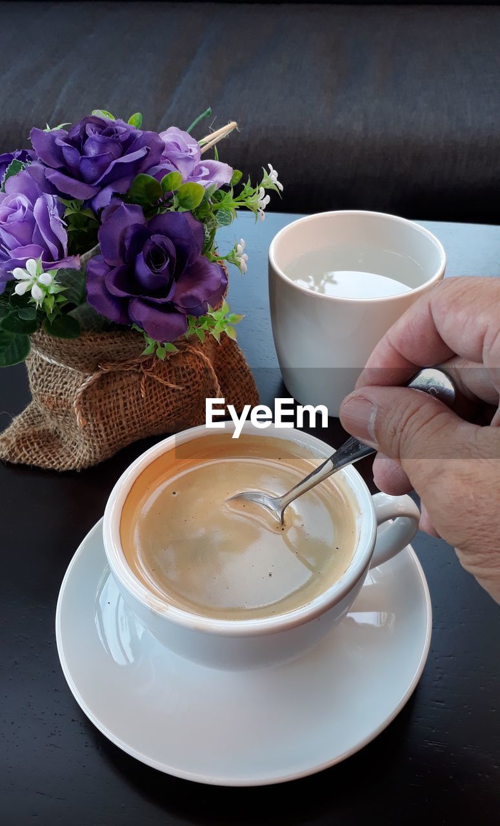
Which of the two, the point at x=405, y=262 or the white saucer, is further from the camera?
That would be the point at x=405, y=262.
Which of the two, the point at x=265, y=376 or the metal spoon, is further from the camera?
That would be the point at x=265, y=376.
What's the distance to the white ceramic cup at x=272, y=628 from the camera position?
That's 38.3 cm.
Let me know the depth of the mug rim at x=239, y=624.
Maybe 38.3 cm.
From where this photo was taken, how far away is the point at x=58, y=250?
I'd say 43.7 cm.
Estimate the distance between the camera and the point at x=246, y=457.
Approximately 47.0 cm.
